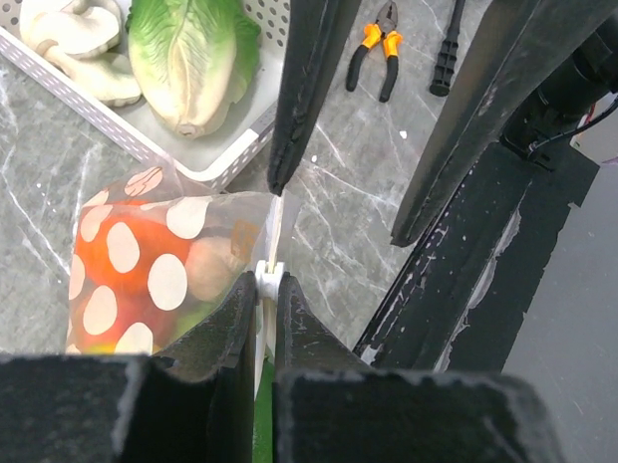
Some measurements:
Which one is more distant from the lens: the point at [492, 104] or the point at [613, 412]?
I think the point at [613, 412].

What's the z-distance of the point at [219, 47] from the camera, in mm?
Around 373 mm.

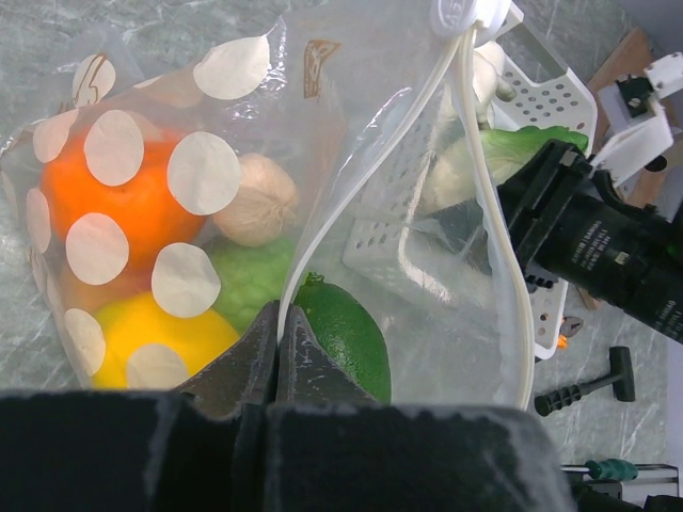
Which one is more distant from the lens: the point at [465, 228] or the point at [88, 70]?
I think the point at [465, 228].

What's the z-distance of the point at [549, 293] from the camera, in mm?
Around 445 mm.

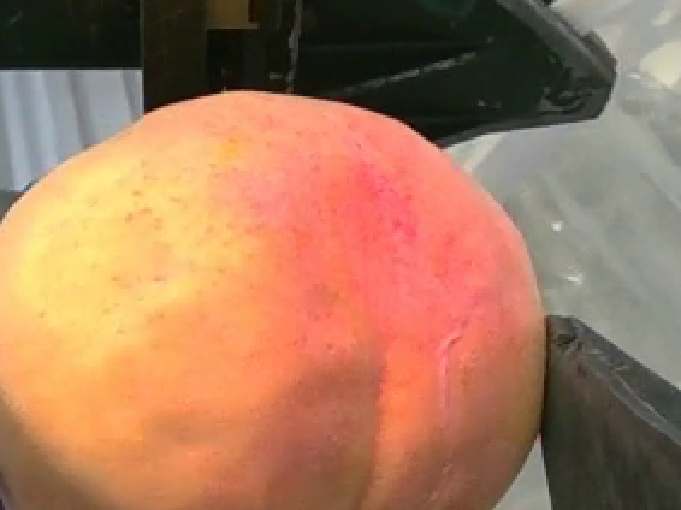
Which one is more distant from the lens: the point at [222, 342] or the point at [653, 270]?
I think the point at [653, 270].

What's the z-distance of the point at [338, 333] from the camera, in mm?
Around 119 mm.

